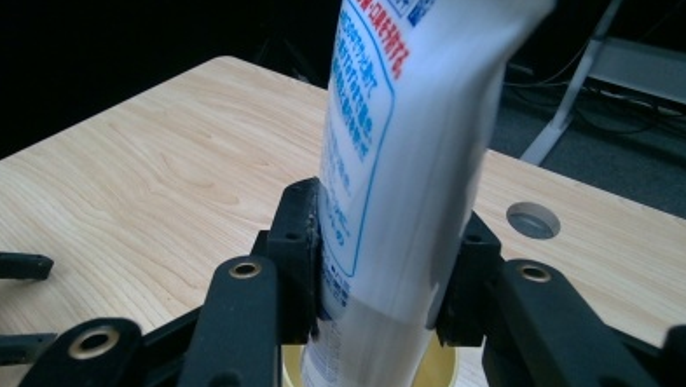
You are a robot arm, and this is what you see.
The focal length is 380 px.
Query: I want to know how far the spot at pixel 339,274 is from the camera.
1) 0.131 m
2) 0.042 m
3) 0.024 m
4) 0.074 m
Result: 4
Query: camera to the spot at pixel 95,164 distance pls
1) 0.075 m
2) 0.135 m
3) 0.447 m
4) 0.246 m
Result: 3
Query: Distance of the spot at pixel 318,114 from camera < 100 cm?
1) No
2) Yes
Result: 2
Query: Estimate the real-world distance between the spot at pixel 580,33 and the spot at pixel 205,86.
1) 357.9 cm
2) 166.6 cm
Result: 2
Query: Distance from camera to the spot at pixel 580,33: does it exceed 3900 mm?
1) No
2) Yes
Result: 1
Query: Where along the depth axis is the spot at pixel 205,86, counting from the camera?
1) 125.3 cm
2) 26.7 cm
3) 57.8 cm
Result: 3
